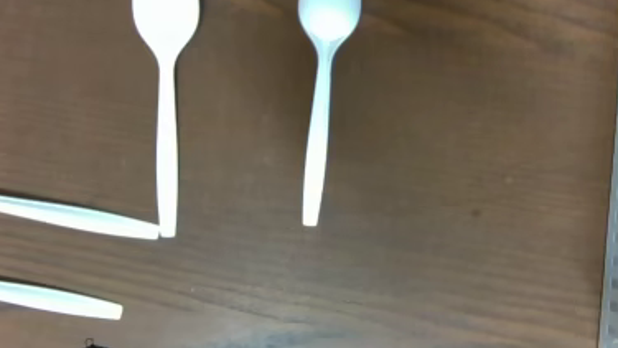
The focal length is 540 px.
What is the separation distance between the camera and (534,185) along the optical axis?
1.035 feet

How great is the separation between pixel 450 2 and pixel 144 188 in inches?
8.48

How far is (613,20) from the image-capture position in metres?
0.322

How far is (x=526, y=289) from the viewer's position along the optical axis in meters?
0.311

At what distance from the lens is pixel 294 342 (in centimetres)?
31.3

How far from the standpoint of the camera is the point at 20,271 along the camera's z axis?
1.051ft

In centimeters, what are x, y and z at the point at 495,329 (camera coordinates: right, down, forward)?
(11.2, 9.3, 31.0)

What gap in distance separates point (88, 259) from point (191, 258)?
5.9cm

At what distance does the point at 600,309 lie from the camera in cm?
30.8

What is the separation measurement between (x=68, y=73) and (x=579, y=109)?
30.8cm

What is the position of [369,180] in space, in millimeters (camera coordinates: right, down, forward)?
(37, 4, 319)

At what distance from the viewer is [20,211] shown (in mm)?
321

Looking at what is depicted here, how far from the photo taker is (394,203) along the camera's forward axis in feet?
1.040

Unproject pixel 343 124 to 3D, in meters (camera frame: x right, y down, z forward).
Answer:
(0.022, -0.029, 0.322)

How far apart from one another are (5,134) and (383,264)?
231mm

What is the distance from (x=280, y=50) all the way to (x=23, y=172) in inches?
6.44

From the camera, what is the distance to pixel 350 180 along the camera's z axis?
1.047 feet
